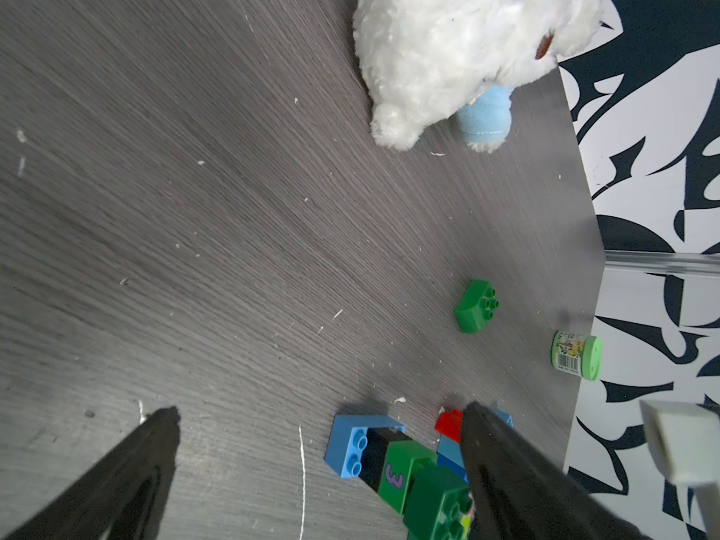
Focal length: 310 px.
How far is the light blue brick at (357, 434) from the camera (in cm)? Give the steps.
Actual size ≈ 5.0 cm
Edges: (327, 464), (378, 415)
Apparent size = √((378 − 327)² + (464 − 415)²) = 71 px
Distance = focal length × actual size ÷ apparent size = 310 × 5.0 ÷ 71 = 21.8 cm
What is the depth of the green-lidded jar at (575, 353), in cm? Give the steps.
Actual size ≈ 6.1 cm
Edges: (572, 373), (579, 334)
Apparent size = √((579 − 572)² + (373 − 334)²) = 40 px
Distance = focal length × actual size ÷ apparent size = 310 × 6.1 ÷ 40 = 47.3 cm
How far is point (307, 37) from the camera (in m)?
0.199
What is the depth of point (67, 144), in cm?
13.0
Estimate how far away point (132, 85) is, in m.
0.143
